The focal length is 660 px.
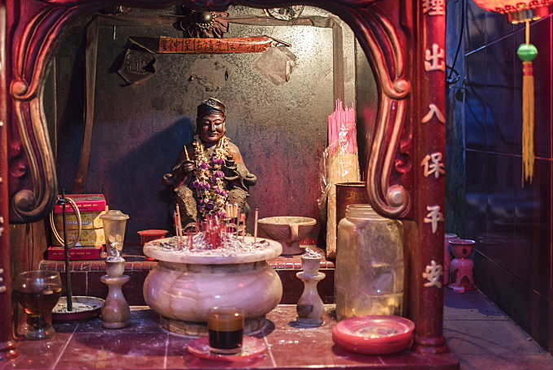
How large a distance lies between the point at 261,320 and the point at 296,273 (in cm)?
52

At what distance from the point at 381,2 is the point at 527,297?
205 centimetres

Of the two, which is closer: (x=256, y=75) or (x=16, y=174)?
(x=16, y=174)

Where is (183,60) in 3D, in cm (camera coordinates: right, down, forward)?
(-75, -101, 528)

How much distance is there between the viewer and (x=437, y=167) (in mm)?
3469

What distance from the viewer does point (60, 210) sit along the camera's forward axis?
4.69m

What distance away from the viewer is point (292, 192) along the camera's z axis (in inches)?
213

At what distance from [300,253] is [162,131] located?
149 centimetres

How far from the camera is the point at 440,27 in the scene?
341cm

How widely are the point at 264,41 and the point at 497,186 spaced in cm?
203

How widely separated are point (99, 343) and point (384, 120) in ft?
6.50

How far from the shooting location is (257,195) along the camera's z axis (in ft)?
17.7

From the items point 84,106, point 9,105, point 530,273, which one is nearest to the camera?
point 9,105

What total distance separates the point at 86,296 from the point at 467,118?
3335 millimetres

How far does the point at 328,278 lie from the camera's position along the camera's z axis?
4.68 metres

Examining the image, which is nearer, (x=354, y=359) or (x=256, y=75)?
(x=354, y=359)

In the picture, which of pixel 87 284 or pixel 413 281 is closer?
pixel 413 281

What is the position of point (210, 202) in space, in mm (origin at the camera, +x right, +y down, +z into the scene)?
(-472, 125, 4744)

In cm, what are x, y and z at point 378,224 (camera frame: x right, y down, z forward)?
(59, 23, 395)

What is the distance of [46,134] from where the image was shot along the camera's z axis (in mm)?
3456

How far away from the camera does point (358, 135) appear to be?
5.41 meters

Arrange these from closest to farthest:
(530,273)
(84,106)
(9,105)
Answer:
1. (9,105)
2. (530,273)
3. (84,106)

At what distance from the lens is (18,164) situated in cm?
340
